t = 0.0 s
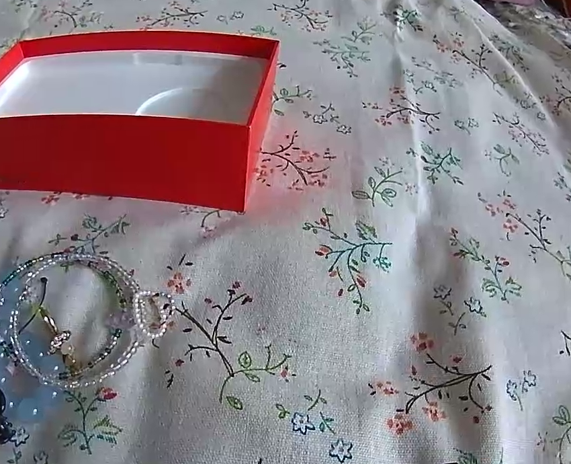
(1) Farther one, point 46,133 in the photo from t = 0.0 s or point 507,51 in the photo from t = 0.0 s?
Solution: Point 507,51 in the photo from t = 0.0 s
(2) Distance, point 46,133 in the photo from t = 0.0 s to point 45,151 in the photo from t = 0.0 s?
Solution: 0.6 in
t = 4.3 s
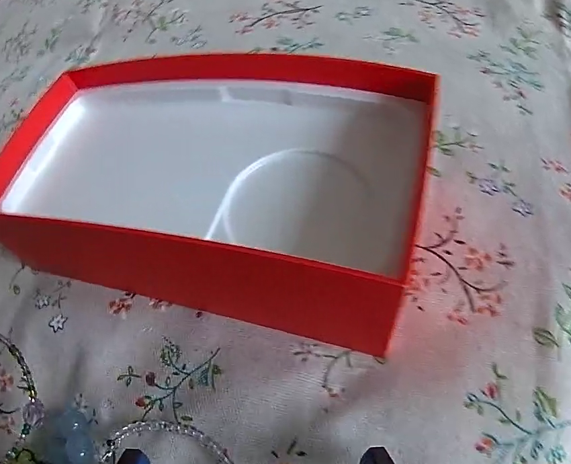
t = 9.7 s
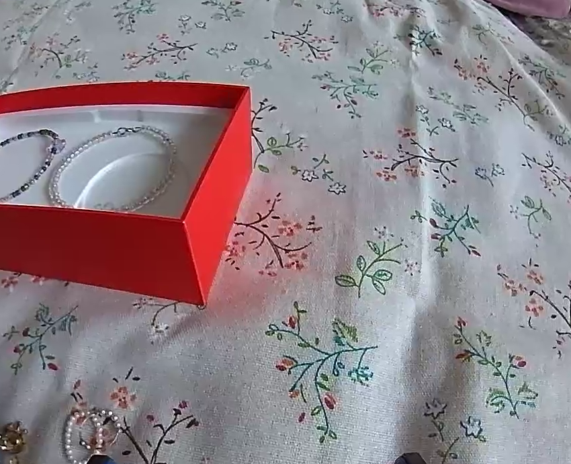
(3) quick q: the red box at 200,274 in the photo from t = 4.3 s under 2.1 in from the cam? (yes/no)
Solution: No
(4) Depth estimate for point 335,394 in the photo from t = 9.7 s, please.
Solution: 6.0 in
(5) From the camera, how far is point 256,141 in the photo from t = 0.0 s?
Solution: 8.3 in
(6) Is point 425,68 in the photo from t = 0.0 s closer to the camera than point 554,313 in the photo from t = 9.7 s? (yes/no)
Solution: No
